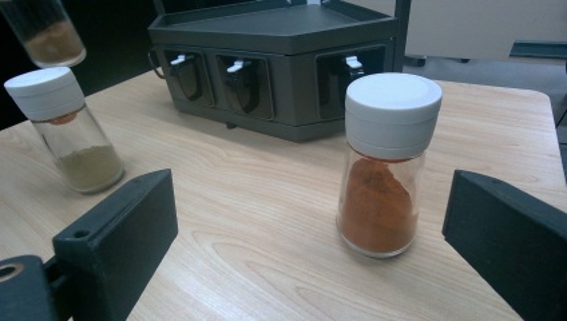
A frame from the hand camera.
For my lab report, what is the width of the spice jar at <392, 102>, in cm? 4.8cm
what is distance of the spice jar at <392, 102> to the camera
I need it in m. 0.162m
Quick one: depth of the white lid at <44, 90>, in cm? 26.4cm
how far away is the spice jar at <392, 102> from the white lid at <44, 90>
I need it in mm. 299mm
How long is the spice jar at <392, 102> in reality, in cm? 13.3cm
